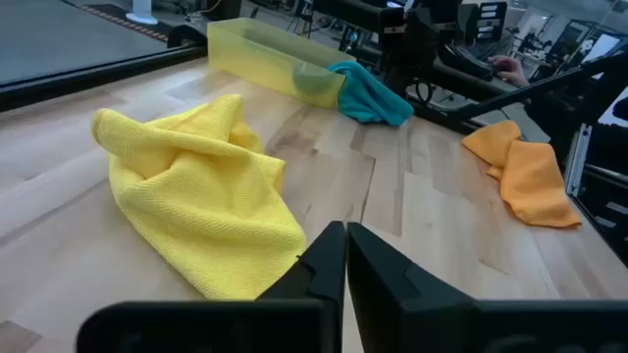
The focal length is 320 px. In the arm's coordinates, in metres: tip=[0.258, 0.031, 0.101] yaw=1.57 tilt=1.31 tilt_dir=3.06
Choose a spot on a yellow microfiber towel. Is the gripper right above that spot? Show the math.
Yellow microfiber towel: pixel (194, 177)
Spot straight below the gripper: below the image
Offset right in the image ≈ -0.076 m
Offset up in the image ≈ 0.094 m
Image right, in the arm's axes = (cos(yaw), sin(yaw)) = (cos(1.57), sin(1.57)) = (0.001, 1.000)
Image up, in the arm's axes = (-sin(yaw), cos(yaw)) = (-1.000, 0.001)
Move = offset right * image right + offset up * image up = -0.076 * (0.001, 1.000) + 0.094 * (-1.000, 0.001) = (-0.094, -0.076) m
Goal = tip + move = (0.258, 0.031) + (-0.094, -0.076) = (0.164, -0.045) m
Length of the move = sqrt((-0.094)^2 + (-0.076)^2) = 0.121 m
Lined up (within 0.02 m)? 0.121 >= 0.02, so no
